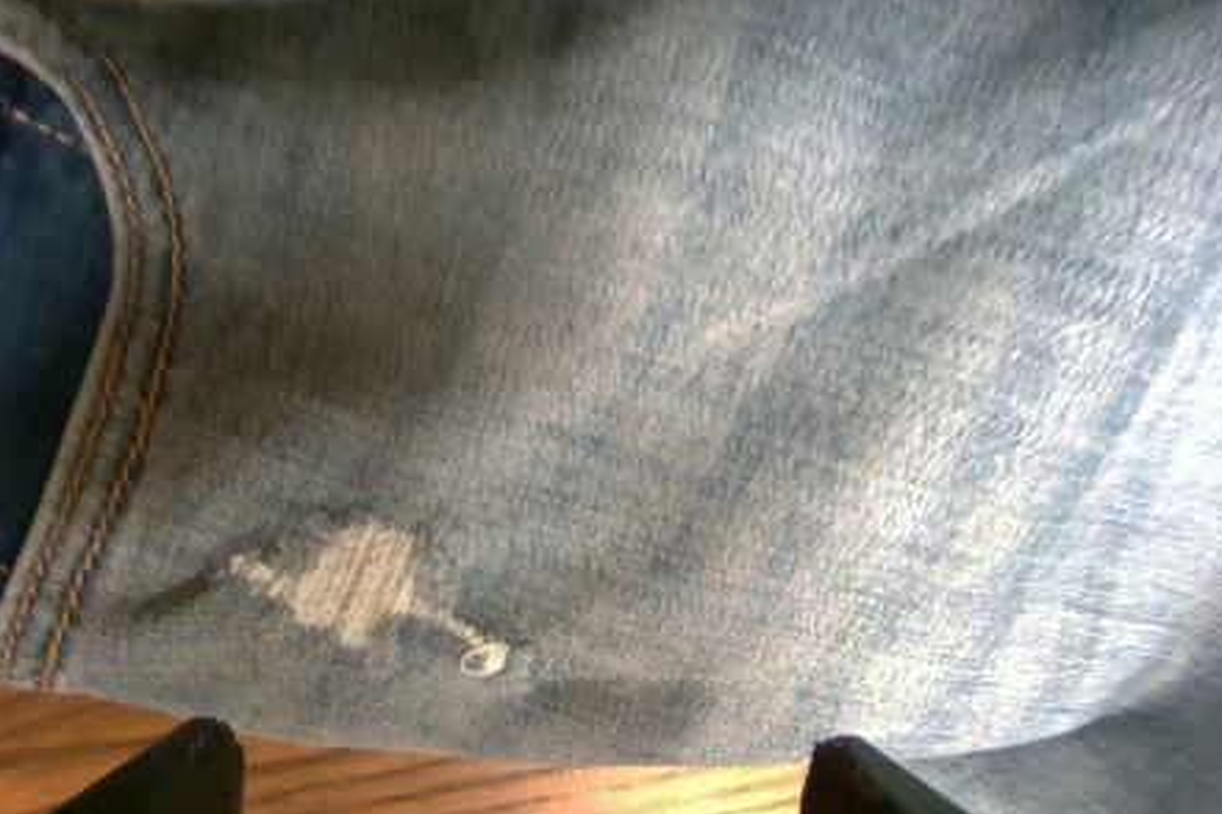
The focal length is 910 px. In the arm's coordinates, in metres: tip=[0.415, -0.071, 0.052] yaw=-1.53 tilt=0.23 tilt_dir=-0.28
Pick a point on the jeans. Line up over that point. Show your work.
Jeans: pixel (567, 354)
Spot straight below the gripper: (499, 566)
Gap right in the image ≈ 0.010 m
Gap up in the image ≈ 0.036 m
Image right, in the arm's axes = (cos(yaw), sin(yaw)) = (cos(-1.53), sin(-1.53)) = (0.041, -0.999)
Image up, in the arm's axes = (-sin(yaw), cos(yaw)) = (0.999, 0.041)
Move = gap right × image right + gap up × image up = 0.010 × (0.041, -0.999) + 0.036 × (0.999, 0.041) = (0.036, -0.009) m
Goal = tip + move = (0.415, -0.071) + (0.036, -0.009) = (0.451, -0.080) m
Length of the move = √(0.036² + (-0.009)²) = 0.037 m
Lined up before the move (within 0.02 m)? 0.037 ≥ 0.02, so no
